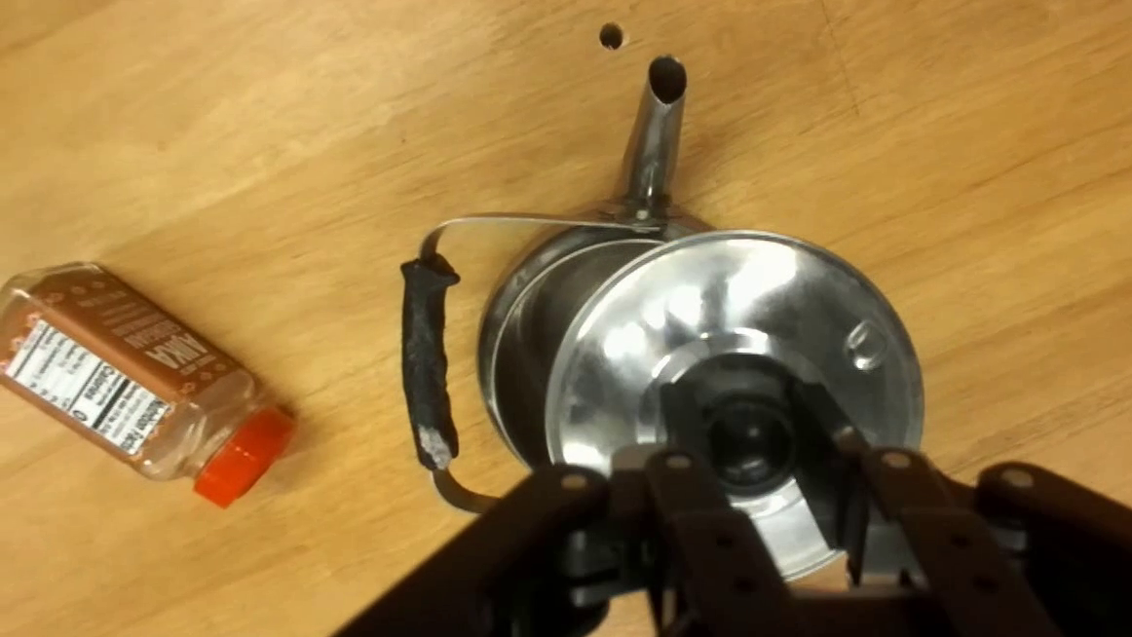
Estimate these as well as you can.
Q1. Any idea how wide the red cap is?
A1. 1.8cm

